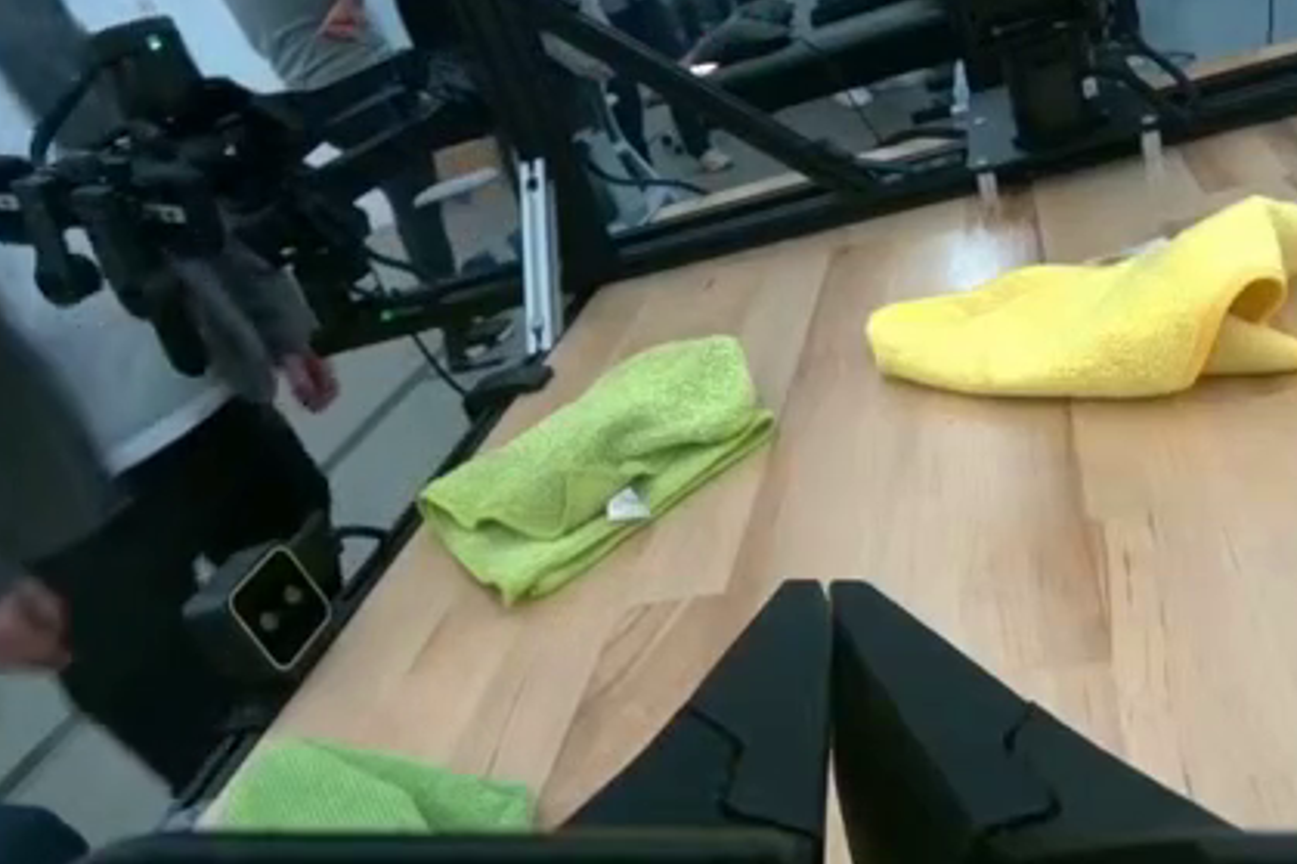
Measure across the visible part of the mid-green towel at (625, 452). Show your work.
True size ≈ 16.5 cm
Opposite edges: (459, 558), (749, 374)
Size in the image = √((749 - 459)² + (558 - 374)²) = 343 px
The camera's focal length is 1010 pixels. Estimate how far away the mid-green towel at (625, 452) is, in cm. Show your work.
Depth = focal length × true size / size in the image = 1010 × 16.5 / 343 = 48.6 cm
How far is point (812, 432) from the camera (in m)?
0.484
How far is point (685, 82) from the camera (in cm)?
69.6
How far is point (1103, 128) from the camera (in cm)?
66.6
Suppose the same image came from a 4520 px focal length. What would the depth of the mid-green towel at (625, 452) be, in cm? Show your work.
Depth = focal length × true size / size in the image = 4520 × 16.5 / 343 = 217.4 cm
